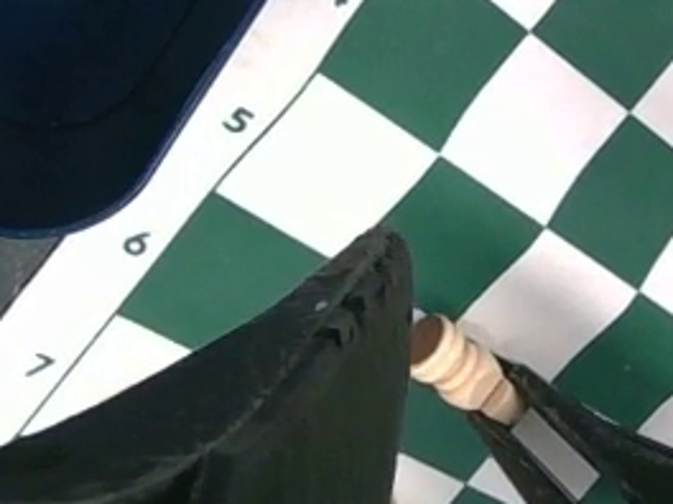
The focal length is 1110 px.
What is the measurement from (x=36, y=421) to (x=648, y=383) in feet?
0.53

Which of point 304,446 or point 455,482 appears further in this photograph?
point 455,482

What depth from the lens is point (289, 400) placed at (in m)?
0.09

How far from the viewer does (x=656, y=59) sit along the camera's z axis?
0.27 metres

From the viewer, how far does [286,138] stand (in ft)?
0.85

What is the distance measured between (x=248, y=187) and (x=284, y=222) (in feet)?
0.04

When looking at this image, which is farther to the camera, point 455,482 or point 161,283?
point 455,482

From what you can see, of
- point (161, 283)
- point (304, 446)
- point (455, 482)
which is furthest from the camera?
point (455, 482)

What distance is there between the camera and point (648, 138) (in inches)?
10.97

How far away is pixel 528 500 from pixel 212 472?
21.1cm

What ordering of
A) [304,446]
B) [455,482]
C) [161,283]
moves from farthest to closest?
1. [455,482]
2. [161,283]
3. [304,446]

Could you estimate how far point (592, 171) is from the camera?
0.28 m

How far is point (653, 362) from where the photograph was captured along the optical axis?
31.2cm

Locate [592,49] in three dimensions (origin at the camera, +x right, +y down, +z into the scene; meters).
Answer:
(0.063, -0.050, 0.264)

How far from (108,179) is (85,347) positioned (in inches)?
2.99

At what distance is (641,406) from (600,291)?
1.74 inches

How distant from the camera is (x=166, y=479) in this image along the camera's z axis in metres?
0.07

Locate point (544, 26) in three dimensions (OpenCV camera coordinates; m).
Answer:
(0.050, -0.054, 0.259)

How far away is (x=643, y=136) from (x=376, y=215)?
0.07 meters

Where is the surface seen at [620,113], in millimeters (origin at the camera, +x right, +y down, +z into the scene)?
(72, -35, 274)

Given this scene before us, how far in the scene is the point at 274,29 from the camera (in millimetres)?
247

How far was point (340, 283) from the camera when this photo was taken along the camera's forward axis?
0.12m

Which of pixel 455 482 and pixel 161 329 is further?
pixel 455 482
